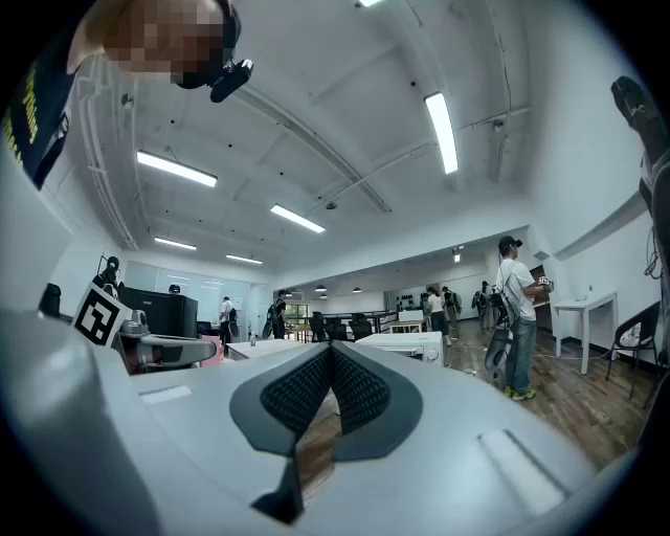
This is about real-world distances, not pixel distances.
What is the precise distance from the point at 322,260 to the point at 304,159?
3.022 metres

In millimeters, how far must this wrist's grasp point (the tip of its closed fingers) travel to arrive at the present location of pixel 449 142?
2371

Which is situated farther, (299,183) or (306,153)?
(299,183)

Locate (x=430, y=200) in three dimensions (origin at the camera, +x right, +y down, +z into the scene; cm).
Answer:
(215.3, -143.9, 305.3)

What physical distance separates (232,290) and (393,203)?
5821 mm

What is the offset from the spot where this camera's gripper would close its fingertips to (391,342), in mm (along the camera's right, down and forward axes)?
(282, 324, 588)

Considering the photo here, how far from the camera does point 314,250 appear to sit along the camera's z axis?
5.272 m

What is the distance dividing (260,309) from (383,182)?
19.082 ft

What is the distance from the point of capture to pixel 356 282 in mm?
5699

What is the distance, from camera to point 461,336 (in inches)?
149.56

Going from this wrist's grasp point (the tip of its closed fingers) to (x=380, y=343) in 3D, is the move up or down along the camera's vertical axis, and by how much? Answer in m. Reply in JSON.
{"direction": "down", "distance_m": 0.335}

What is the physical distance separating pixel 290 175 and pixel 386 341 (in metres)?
3.145

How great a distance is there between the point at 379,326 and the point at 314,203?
3.294 meters

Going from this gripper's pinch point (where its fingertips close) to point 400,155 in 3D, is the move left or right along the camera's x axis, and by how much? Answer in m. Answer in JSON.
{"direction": "right", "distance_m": 1.126}

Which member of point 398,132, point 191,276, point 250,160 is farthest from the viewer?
point 191,276

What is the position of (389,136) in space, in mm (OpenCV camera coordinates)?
(843, -1941, 1921)

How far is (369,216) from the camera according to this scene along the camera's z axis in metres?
4.083

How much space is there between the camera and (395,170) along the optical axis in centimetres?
254.8

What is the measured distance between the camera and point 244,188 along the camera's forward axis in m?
2.958

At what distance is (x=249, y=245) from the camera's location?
5.314 m

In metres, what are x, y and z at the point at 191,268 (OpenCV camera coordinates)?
(-4.720, 0.117, 4.156)

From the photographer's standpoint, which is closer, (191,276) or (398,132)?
(398,132)

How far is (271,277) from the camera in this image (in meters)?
6.314

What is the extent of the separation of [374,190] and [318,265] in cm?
285.3

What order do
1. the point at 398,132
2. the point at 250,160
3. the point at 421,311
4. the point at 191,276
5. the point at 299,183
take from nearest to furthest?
the point at 398,132
the point at 250,160
the point at 299,183
the point at 421,311
the point at 191,276

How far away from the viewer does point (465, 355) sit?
8.221 feet

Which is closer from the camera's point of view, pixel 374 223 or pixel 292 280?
pixel 374 223
